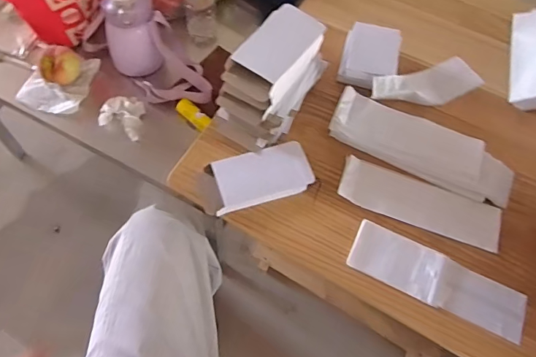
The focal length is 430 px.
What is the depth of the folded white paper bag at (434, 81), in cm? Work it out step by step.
Opposite edges: (371, 98), (475, 71)
True span ≈ 19.8 cm
Span in the image = √((475 - 371)² + (98 - 71)²) = 107 px
Depth = focal length · true span / span in the image = 430 · 19.8 / 107 = 79.6 cm
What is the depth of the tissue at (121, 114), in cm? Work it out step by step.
Opposite edges: (98, 113), (142, 124)
True span ≈ 8.7 cm
Span in the image = √((142 - 98)² + (124 - 113)²) = 45 px
Depth = focal length · true span / span in the image = 430 · 8.7 / 45 = 83.1 cm
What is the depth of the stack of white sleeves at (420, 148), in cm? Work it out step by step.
Opposite edges: (334, 111), (512, 184)
True span ≈ 32.8 cm
Span in the image = √((512 - 334)² + (184 - 111)²) = 192 px
Depth = focal length · true span / span in the image = 430 · 32.8 / 192 = 73.5 cm
